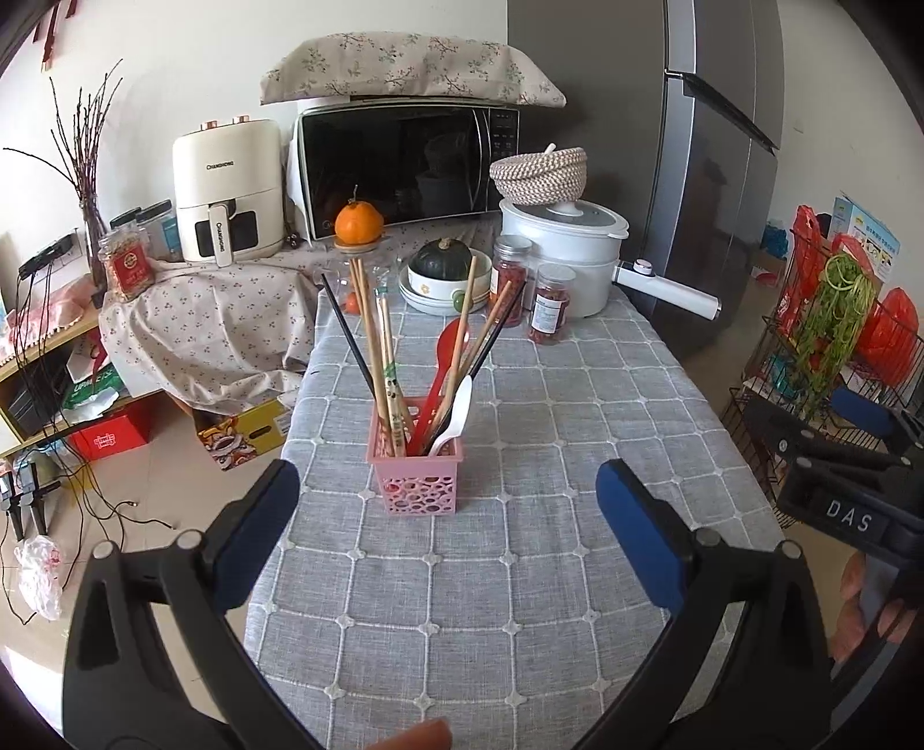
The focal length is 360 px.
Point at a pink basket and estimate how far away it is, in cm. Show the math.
Pixel: (415, 485)
Endpoints: (366, 458), (457, 472)
Span in pixels = √((457 − 366)² + (472 − 458)²) = 92 px
Physical span ≈ 7.5 cm
Depth = focal length × physical span / span in pixels = 360 × 7.5 / 92 = 29.3 cm
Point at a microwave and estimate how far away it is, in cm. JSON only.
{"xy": [412, 157], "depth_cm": 59.3}
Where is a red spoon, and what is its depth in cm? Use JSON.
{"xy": [447, 340], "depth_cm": 32.3}
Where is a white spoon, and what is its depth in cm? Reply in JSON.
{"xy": [463, 394], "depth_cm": 28.8}
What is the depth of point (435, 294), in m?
0.575
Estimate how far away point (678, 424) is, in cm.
41.2
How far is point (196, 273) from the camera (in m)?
0.558
